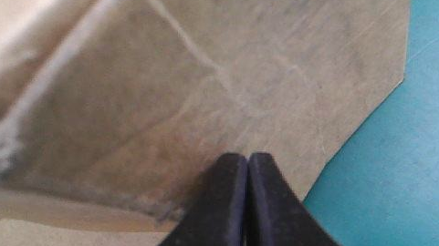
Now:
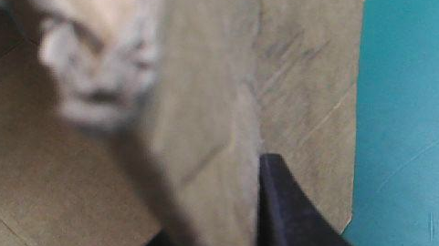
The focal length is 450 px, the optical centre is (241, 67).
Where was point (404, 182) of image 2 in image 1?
[435, 55]
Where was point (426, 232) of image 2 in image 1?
out of view
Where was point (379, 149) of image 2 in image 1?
[415, 24]
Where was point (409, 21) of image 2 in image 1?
out of view
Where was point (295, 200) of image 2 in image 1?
on the gripper
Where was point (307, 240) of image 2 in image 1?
on the gripper
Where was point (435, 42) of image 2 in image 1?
out of view
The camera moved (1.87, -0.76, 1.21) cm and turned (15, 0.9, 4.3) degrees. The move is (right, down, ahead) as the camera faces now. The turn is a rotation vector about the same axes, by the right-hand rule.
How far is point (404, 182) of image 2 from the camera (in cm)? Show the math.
In image 1: (435, 55)
Lens distortion: small
With the camera's turn undone = (435, 55) rotated by (-15, -0.9, -4.3) degrees = (434, 160)
Shift in x = 434 - 404 = 30 px
Pixels from centre = 434 - 241 = 193 px
Depth = (focal length * move right - pixels from centre * move ahead) / shift = (450 * 1.87 - 193 * 1.21) / 30 = (841.5 - 233.53) / 30 = 607.97 / 30 = 20.3 cm
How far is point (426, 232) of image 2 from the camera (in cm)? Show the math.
In image 1: out of view, so can't triangulate
Estimated depth ≈ 19.9 cm
